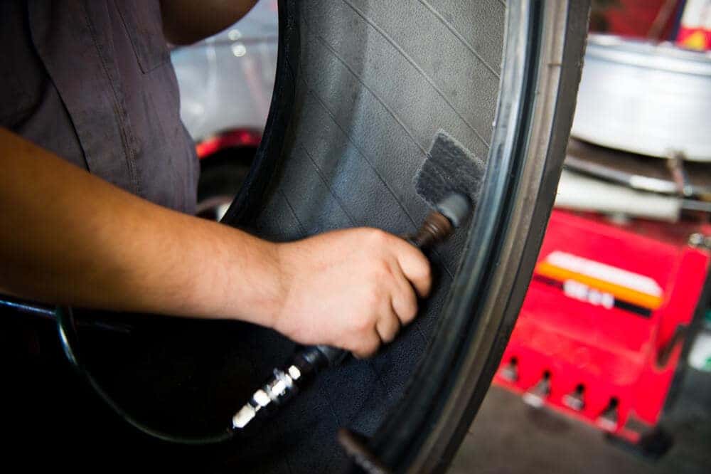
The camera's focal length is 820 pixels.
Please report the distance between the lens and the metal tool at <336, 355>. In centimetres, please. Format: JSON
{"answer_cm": 56.3}
